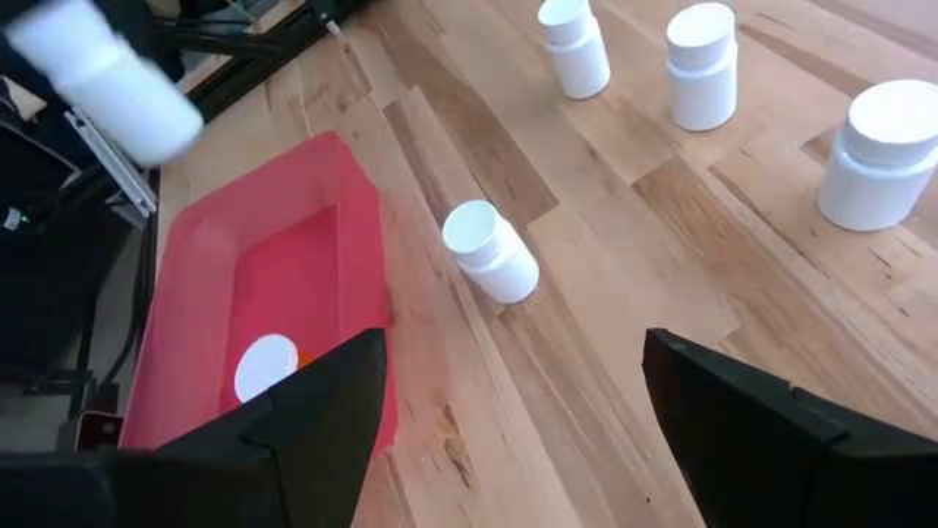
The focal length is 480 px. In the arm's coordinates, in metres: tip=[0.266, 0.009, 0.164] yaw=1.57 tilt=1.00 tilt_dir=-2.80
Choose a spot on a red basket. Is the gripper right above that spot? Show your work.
Red basket: pixel (271, 270)
Going straight down, the gripper lands at: (654, 462)
Error right in the picture ≈ -0.307 m
Error up in the picture ≈ 0.185 m
Picture right, in the arm's axes = (cos(yaw), sin(yaw)) = (cos(1.57), sin(1.57)) = (0.001, 1.000)
Picture up, in the arm's axes = (-sin(yaw), cos(yaw)) = (-1.000, 0.001)
Move = error right * picture right + error up * picture up = -0.307 * (0.001, 1.000) + 0.185 * (-1.000, 0.001) = (-0.185, -0.307) m
New position = tip + move = (0.266, 0.009) + (-0.185, -0.307) = (0.081, -0.298) m
Distance to move = sqrt((-0.185)^2 + (-0.307)^2) = 0.358 m
Lined up (within 0.02 m)? 0.358 >= 0.02, so no
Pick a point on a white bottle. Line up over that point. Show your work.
White bottle: pixel (701, 28)
Going straight down, the gripper lands at: (654, 462)
Error right in the picture ≈ 0.077 m
Error up in the picture ≈ 0.216 m
Picture right, in the arm's axes = (cos(yaw), sin(yaw)) = (cos(1.57), sin(1.57)) = (0.001, 1.000)
Picture up, in the arm's axes = (-sin(yaw), cos(yaw)) = (-1.000, 0.001)
Move = error right * picture right + error up * picture up = 0.077 * (0.001, 1.000) + 0.216 * (-1.000, 0.001) = (-0.216, 0.077) m
New position = tip + move = (0.266, 0.009) + (-0.216, 0.077) = (0.050, 0.086) m
Distance to move = sqrt((-0.216)^2 + 0.077^2) = 0.229 m
Lined up already (within 0.02 m)? 0.229 >= 0.02, so no
